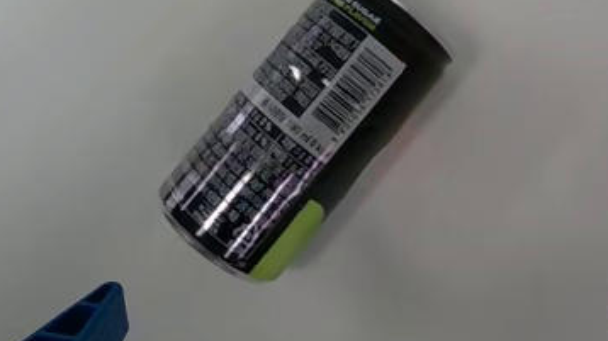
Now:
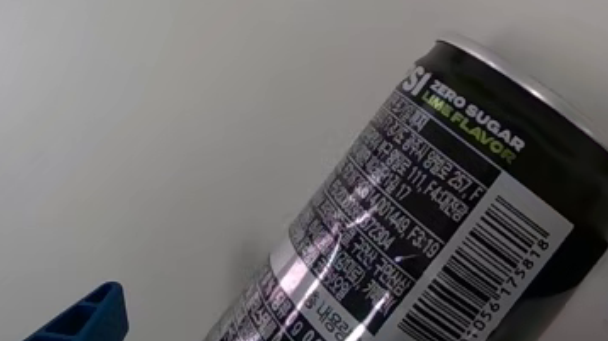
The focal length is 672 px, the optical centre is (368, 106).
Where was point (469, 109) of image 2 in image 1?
[353, 3]
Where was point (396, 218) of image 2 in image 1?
[312, 59]
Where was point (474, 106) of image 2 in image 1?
[356, 1]
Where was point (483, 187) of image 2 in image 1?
[358, 42]
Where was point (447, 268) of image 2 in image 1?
[338, 84]
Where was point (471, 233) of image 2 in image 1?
[351, 66]
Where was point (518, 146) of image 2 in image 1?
[377, 21]
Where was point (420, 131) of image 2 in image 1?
[327, 15]
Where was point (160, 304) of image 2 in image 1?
[160, 142]
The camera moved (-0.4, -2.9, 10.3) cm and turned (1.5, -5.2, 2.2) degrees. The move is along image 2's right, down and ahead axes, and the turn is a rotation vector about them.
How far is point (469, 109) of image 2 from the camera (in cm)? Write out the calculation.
Same point in image 1: (353, 3)
Lens distortion: small
With the camera's turn undone = (353, 3) rotated by (-1.5, 5.2, -2.2) degrees = (410, 20)
Parallax in y = 20 - 109 = -89 px
Pixels from centre = 20 - 106 = -86 px
Depth = (focal length × move down - pixels from centre × move ahead) / parallax = (672 × (-2.9) - (-86) × 10.3) / (-89) = (-1948.8 - (-885.8)) / (-89) = -1063 / (-89) = 11.9 cm
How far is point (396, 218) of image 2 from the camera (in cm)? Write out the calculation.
Same point in image 1: (312, 59)
Lens distortion: small
With the camera's turn undone = (312, 59) rotated by (-1.5, 5.2, -2.2) degrees = (372, 78)
Parallax in y = 78 - 218 = -140 px
Pixels from centre = 78 - 106 = -28 px
Depth = (focal length × move down - pixels from centre × move ahead) / parallax = (672 × (-2.9) - (-28) × 10.3) / (-140) = (-1948.8 - (-288.4)) / (-140) = -1660.4 / (-140) = 11.9 cm
